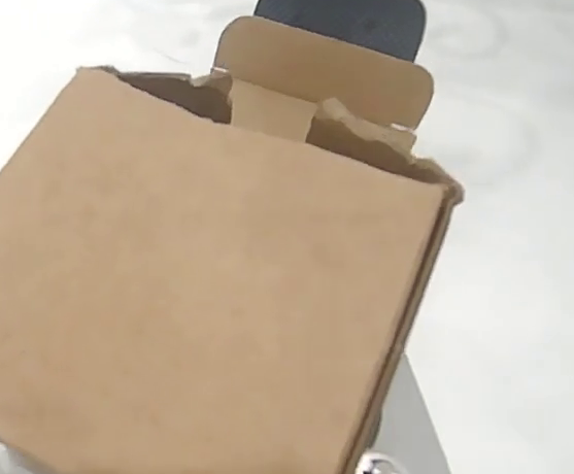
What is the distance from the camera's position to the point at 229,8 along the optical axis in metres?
0.327

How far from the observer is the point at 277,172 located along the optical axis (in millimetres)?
108

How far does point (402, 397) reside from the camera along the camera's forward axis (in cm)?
10.8

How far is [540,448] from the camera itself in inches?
6.90

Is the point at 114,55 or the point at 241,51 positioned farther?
the point at 114,55

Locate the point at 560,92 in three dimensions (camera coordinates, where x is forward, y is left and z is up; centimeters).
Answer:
(32.1, -13.9, 7.4)

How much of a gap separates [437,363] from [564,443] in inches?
1.72

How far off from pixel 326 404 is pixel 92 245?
0.052 meters

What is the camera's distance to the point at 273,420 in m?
0.083

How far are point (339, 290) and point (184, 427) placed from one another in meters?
0.038

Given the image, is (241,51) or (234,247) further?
(241,51)

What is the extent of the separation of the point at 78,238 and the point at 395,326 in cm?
6.1

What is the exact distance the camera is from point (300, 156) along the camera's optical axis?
111 millimetres

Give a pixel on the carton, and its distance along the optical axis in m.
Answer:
(167, 324), 0.087 m

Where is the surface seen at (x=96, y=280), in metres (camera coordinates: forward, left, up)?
(0.089, 0.035, -0.007)

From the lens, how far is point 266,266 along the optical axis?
0.097 meters

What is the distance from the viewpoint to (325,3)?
0.195 metres

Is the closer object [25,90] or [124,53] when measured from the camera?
[25,90]
